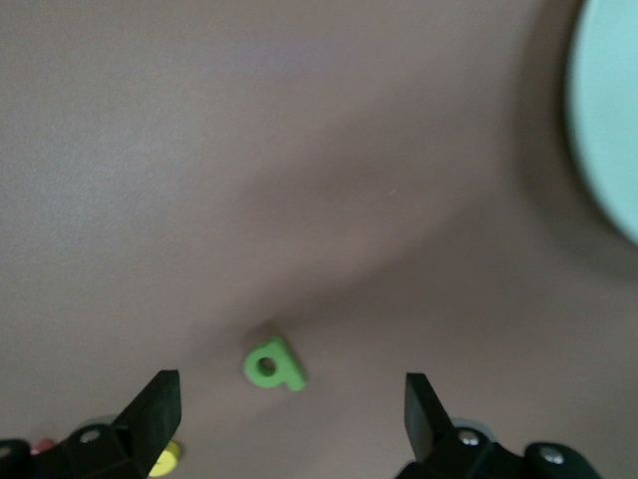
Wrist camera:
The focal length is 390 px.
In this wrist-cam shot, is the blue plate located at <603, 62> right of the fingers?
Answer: yep
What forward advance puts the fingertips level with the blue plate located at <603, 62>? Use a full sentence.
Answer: In the gripper's forward direction, the gap from the tips to the blue plate located at <603, 62> measures 1.4 inches.
